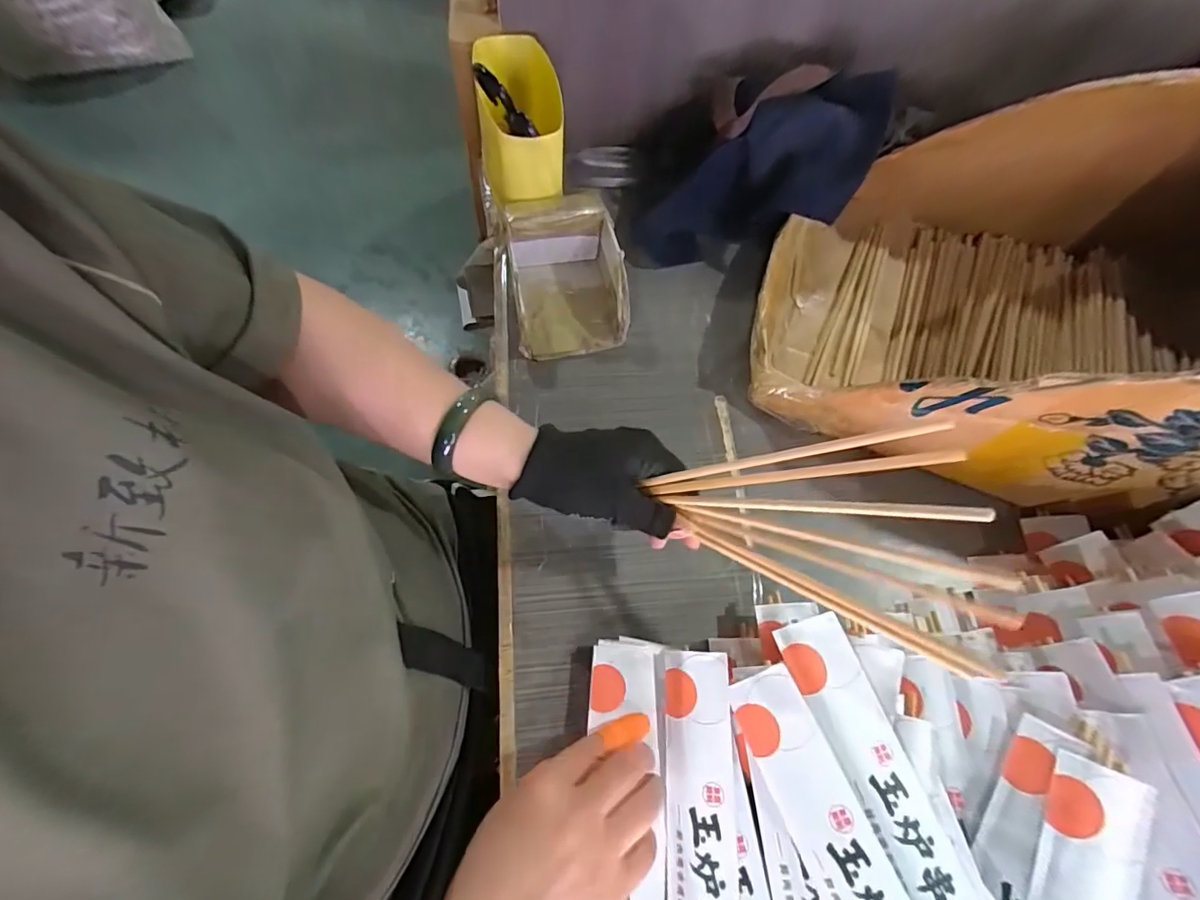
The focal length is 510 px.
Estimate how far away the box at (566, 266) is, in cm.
49.1
